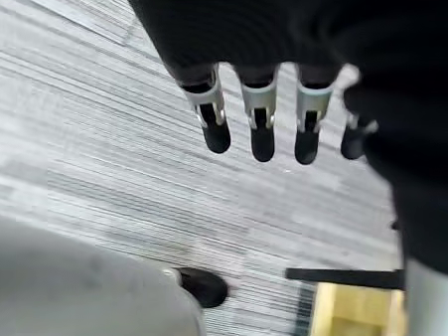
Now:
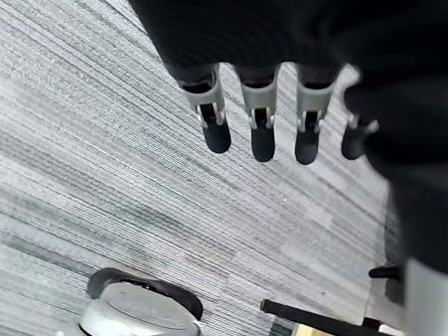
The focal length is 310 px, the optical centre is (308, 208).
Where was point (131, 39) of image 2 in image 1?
[111, 54]
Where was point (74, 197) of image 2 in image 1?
[91, 206]
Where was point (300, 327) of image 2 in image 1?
[321, 285]
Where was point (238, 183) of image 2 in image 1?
[239, 164]
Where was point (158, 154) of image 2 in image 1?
[157, 153]
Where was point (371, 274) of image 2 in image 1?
[393, 226]
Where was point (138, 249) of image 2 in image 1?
[157, 241]
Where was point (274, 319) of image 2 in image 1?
[301, 285]
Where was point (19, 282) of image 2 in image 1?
hidden
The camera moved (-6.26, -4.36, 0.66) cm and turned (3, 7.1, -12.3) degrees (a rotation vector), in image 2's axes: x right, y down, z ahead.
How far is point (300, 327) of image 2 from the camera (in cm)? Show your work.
In image 1: (321, 285)
Lens distortion: small
Without the rotation = (321, 285) rotated by (-3, -7.1, 12.3) degrees = (264, 300)
Disparity in x = 264 - 300 = -36 px
Pixels from centre = 264 - 308 = -44 px
Depth = (focal length × move right - pixels from centre × move ahead) / disparity = (310 × (-6.26) - (-44) × 0.66) / (-36) = (-1940.6 - (-29.04)) / (-36) = -1911.56 / (-36) = 53.1 cm
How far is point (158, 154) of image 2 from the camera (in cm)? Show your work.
In image 1: (157, 153)
Lens distortion: small
Without the rotation = (157, 153) rotated by (-3, -7.1, 12.3) degrees = (123, 129)
Disparity in x = 123 - 158 = -35 px
Pixels from centre = 123 - 308 = -185 px
Depth = (focal length × move right - pixels from centre × move ahead) / disparity = (310 × (-6.26) - (-185) × 0.66) / (-35) = (-1940.6 - (-122.1)) / (-35) = -1818.5 / (-35) = 52.0 cm
